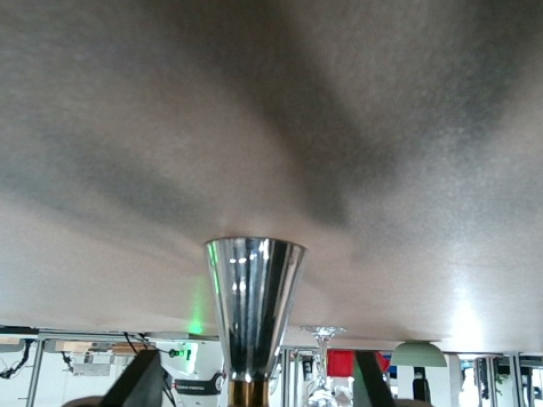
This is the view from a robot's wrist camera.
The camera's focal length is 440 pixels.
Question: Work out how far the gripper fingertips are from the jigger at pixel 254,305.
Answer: ~31 mm

